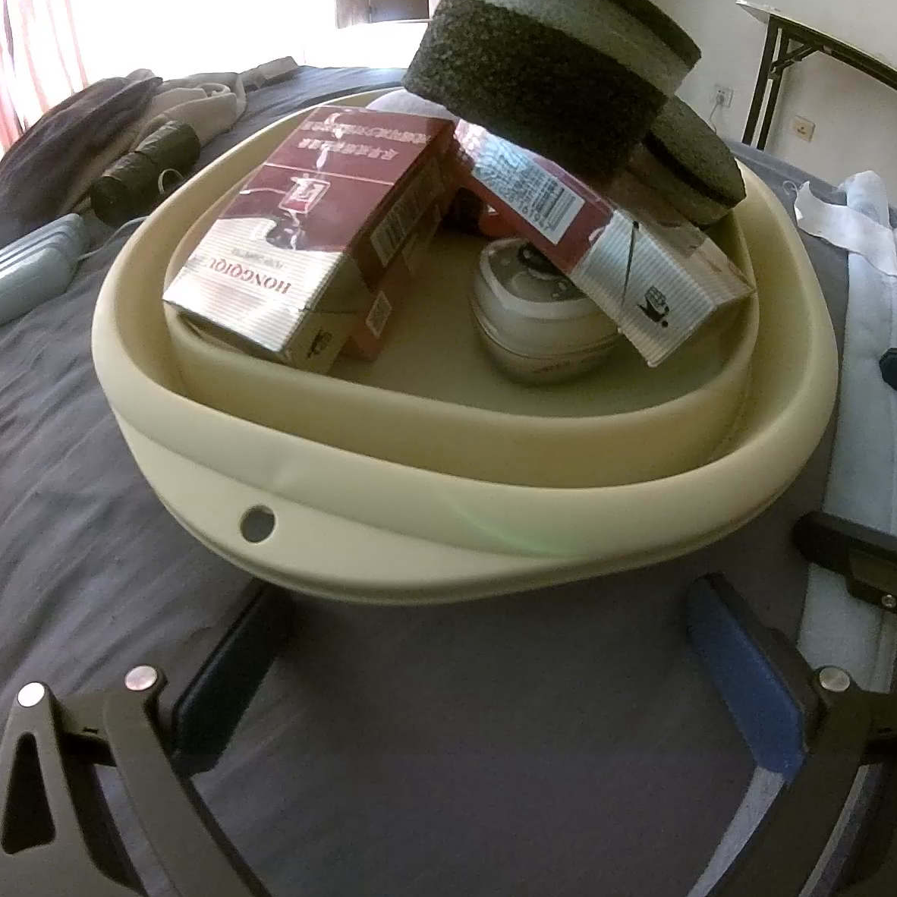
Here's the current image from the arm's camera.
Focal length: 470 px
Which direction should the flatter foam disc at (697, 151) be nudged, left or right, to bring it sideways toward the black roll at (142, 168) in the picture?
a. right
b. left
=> b.
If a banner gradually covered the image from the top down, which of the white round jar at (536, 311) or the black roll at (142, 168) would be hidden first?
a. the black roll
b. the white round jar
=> a.
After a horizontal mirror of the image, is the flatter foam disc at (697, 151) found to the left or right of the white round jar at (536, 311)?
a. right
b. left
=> b.
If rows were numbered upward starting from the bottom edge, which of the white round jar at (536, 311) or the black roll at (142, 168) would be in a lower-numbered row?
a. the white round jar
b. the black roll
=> a.
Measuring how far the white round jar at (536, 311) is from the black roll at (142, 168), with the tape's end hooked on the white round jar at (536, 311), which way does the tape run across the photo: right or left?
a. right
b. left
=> b.
